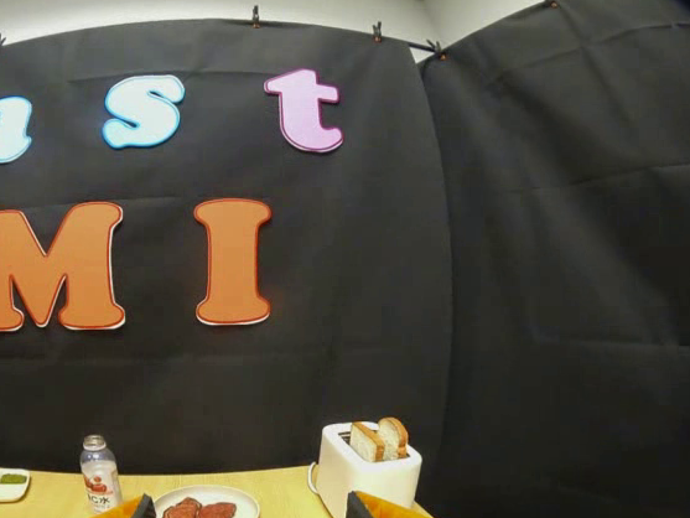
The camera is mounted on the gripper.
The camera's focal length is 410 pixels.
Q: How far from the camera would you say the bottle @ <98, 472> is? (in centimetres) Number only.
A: 44.9
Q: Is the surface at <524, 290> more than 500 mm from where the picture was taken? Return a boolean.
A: true
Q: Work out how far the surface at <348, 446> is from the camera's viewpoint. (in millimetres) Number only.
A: 572
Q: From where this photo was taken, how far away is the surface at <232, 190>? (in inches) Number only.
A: 34.0
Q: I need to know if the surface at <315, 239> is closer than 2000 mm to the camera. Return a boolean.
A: true
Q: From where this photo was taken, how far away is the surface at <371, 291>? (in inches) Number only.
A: 38.0
